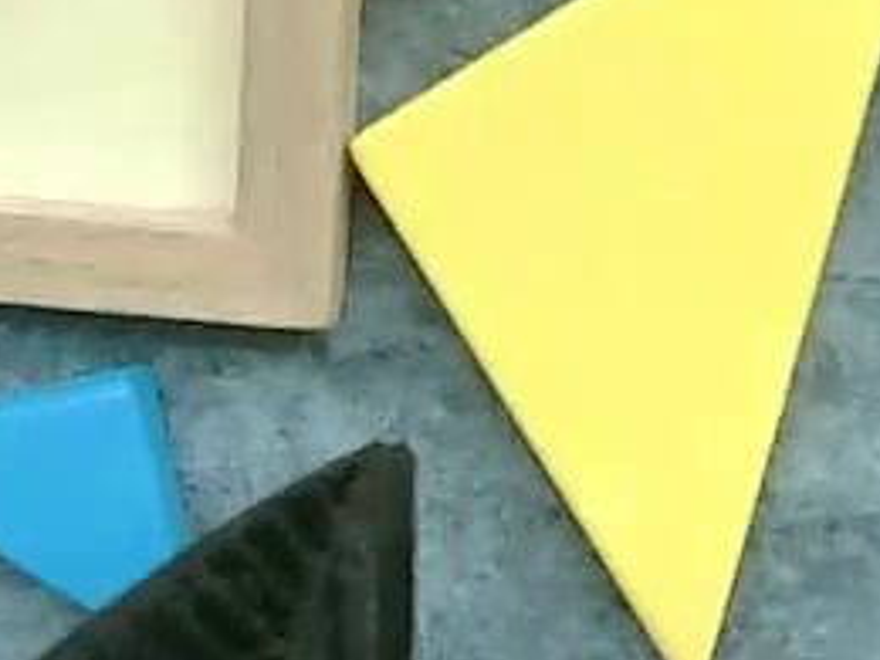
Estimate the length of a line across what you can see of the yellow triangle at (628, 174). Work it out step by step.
Physical size ≈ 4.5 cm
Endpoints: (394, 108), (834, 232)
Apparent size = √((834 - 394)² + (232 - 108)²) = 457 px
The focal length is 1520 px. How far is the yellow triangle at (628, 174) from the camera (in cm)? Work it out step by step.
Distance = focal length · physical size / apparent size = 1520 · 4.5 / 457 = 15.0 cm
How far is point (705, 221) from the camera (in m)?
0.15
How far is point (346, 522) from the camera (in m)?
0.11
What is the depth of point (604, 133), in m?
0.15
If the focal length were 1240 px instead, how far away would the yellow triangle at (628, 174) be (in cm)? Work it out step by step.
Distance = focal length · physical size / apparent size = 1240 · 4.5 / 457 = 12.2 cm
